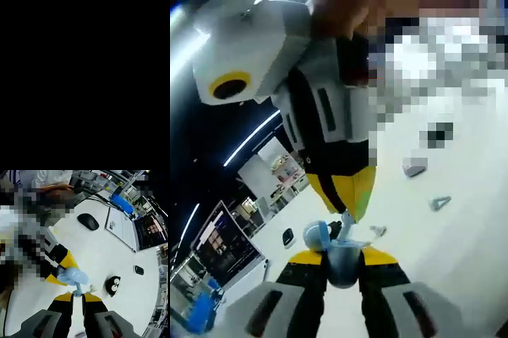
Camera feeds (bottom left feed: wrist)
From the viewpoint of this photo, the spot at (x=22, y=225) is 6.7 centimeters away.
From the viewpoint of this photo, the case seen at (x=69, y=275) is 9.9 centimeters away.
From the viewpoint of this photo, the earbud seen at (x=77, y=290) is 11.7 centimeters away.
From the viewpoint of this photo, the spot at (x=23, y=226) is 6.9 centimeters away.
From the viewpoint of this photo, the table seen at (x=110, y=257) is 28.9 centimeters away.
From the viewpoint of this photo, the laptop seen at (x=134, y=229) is 45.4 centimeters away.
